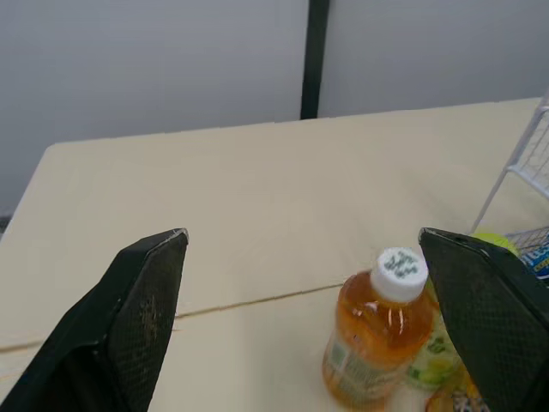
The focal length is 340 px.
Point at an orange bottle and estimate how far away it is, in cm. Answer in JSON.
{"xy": [383, 312], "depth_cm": 20.3}
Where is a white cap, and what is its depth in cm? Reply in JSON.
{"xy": [399, 276], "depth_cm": 19.0}
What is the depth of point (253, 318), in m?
0.34
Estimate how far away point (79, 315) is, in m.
0.06
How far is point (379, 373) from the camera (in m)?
0.21
